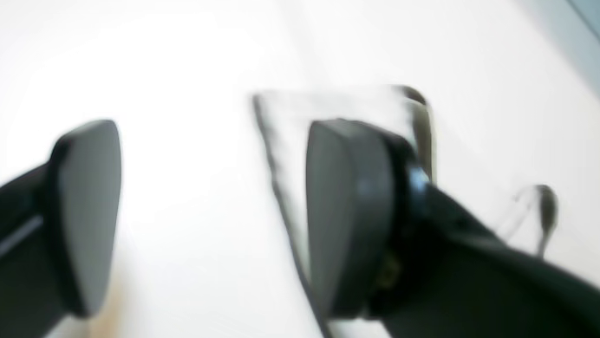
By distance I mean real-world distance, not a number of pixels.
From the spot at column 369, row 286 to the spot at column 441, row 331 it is 15mm.
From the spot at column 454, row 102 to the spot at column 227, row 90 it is 183mm.
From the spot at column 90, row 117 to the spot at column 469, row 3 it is 314mm.
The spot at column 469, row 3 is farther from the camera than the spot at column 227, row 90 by 153mm.
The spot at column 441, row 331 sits 81mm from the camera.
